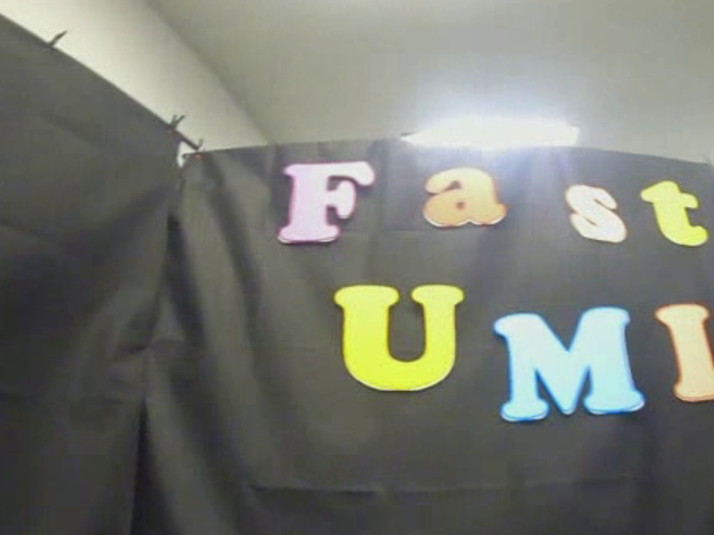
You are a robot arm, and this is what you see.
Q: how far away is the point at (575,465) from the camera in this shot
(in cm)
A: 96.9 centimetres.
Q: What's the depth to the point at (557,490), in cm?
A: 93.9 centimetres.
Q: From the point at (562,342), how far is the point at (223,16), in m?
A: 2.803 metres.
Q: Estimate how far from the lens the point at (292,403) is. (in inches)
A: 43.8 inches.
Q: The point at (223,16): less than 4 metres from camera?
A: Yes.
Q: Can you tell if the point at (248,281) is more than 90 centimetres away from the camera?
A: Yes.
